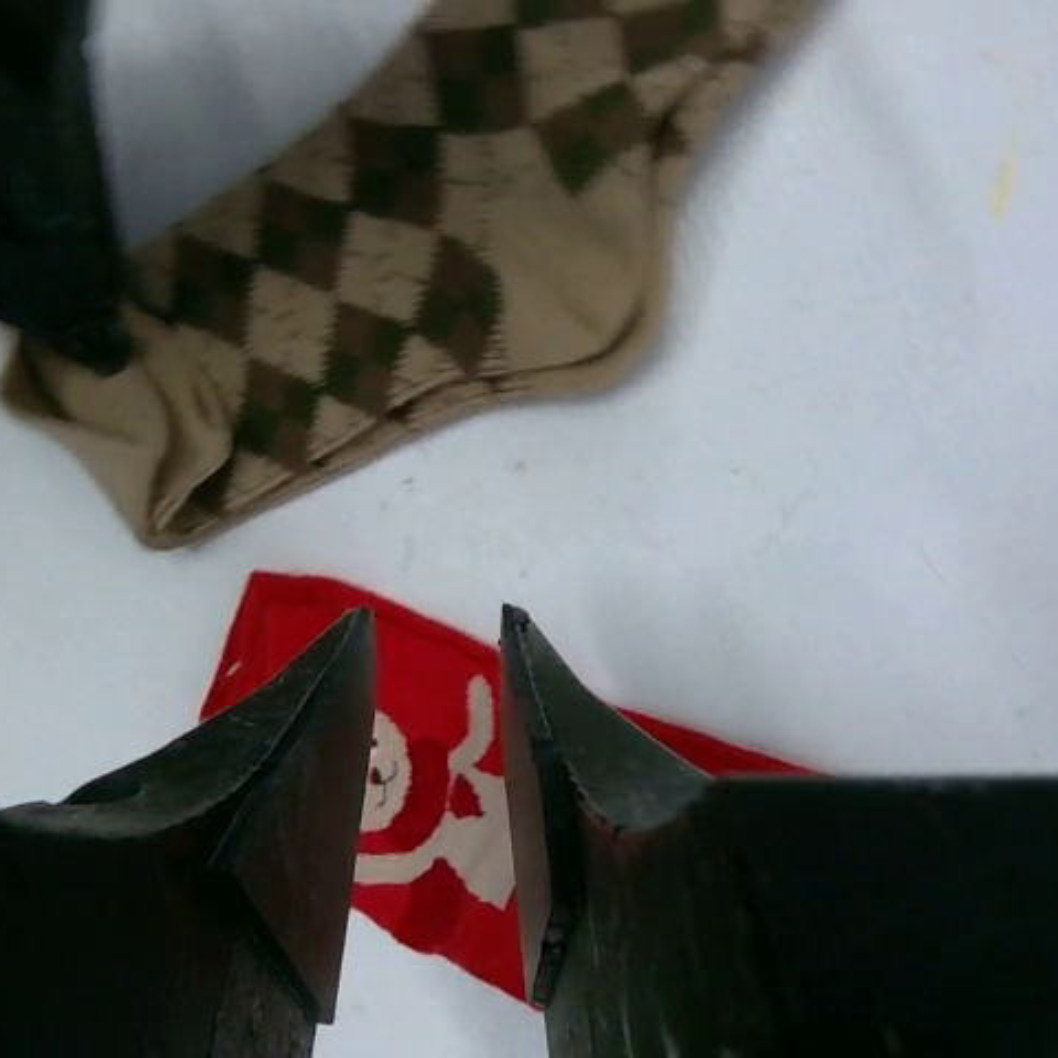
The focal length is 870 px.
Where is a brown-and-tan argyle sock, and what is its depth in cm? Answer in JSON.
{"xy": [450, 254], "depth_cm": 22.5}
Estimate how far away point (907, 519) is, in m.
0.223
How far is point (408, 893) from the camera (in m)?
0.242
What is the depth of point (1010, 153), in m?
0.209
